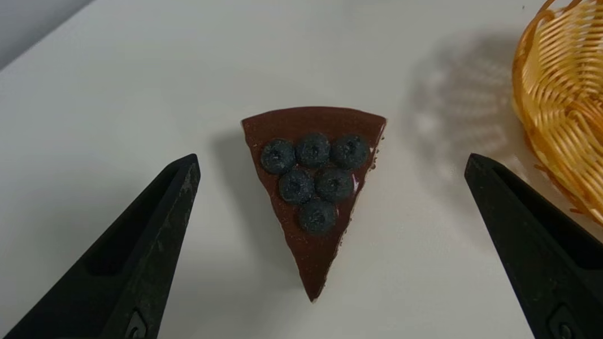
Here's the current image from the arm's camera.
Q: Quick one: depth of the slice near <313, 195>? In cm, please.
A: Maybe 17.2 cm.
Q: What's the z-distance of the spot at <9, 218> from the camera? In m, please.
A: Around 0.234 m.
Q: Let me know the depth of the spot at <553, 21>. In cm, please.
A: Its depth is about 17.6 cm.
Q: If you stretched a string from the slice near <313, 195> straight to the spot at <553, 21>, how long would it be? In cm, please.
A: ~14.5 cm
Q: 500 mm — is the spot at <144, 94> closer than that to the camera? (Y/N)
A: Y.
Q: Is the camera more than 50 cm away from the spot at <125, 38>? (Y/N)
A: N.
